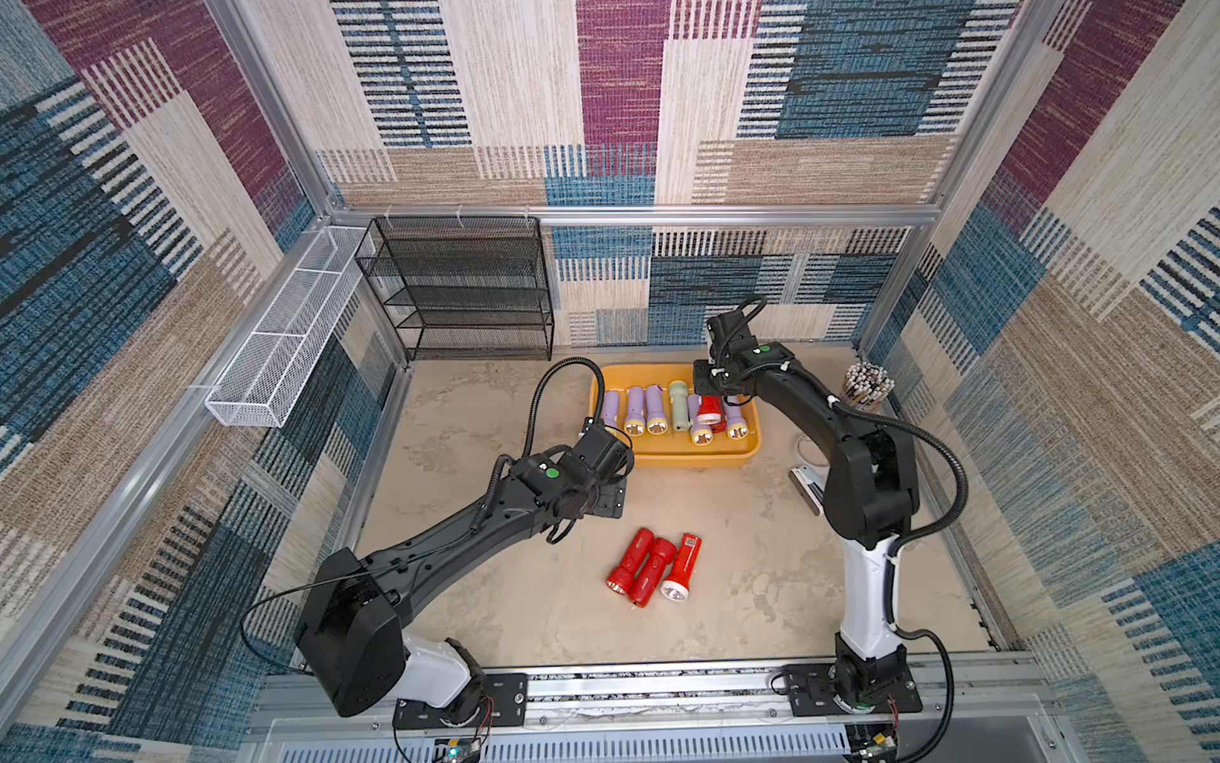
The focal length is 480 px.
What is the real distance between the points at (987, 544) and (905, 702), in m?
0.33
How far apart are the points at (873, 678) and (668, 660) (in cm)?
29.9
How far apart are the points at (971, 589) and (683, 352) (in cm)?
76.3
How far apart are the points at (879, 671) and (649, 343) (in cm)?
83.7
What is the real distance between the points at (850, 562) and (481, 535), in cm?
46.0
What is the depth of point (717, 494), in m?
0.97
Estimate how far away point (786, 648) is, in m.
0.80
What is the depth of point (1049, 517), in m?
0.74
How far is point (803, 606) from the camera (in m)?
0.84
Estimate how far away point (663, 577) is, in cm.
85.0
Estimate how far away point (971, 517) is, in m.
0.90
